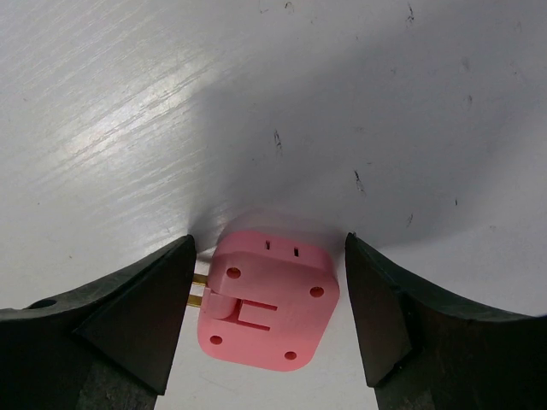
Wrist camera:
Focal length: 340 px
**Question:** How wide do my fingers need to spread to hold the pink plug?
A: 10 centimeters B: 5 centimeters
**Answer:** B

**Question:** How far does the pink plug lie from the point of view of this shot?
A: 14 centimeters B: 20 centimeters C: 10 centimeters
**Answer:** A

